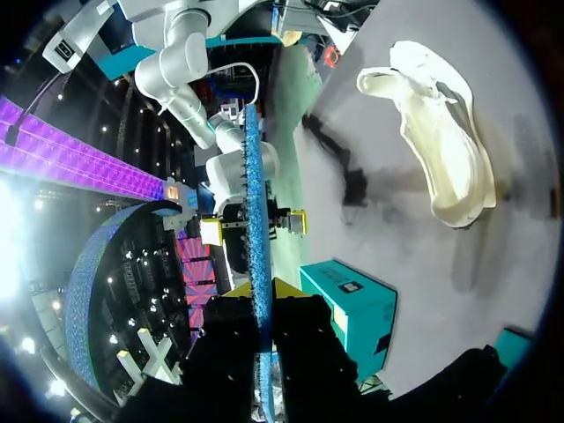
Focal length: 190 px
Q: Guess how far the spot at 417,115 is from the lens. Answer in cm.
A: 15.4 cm.
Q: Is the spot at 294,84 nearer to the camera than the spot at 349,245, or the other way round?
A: The spot at 349,245.
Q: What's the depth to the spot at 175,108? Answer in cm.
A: 42.6 cm.
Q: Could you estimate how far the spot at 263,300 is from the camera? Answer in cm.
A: 7.0 cm.
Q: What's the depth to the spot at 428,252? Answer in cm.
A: 25.0 cm.
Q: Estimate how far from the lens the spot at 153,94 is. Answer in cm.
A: 32.5 cm.
